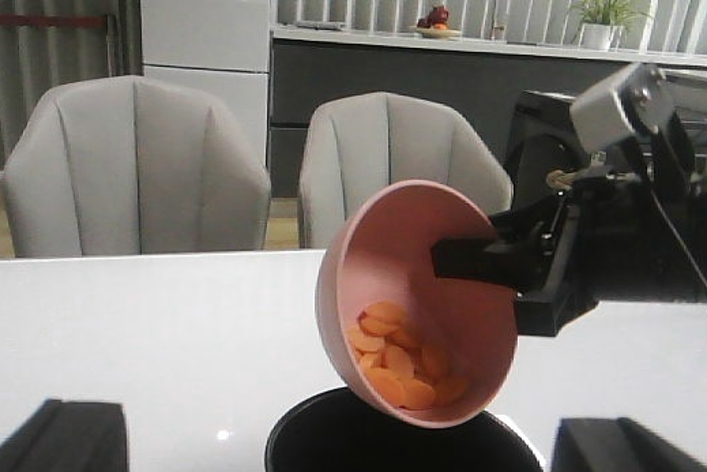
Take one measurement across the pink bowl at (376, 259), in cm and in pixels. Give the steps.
Actual span ≈ 13.1 cm
Opposite edges: (379, 193), (451, 424)
Apparent span = √((451 - 379)² + (424 - 193)²) = 242 px
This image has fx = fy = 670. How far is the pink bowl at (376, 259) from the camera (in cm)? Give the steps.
Distance = focal length × actual span / apparent span = 670 × 13.1 / 242 = 36.3 cm
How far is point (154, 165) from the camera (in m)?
1.34
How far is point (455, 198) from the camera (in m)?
0.39
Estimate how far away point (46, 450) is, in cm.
9.1
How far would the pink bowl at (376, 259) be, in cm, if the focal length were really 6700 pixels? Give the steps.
Distance = focal length × actual span / apparent span = 6700 × 13.1 / 242 = 362.7 cm
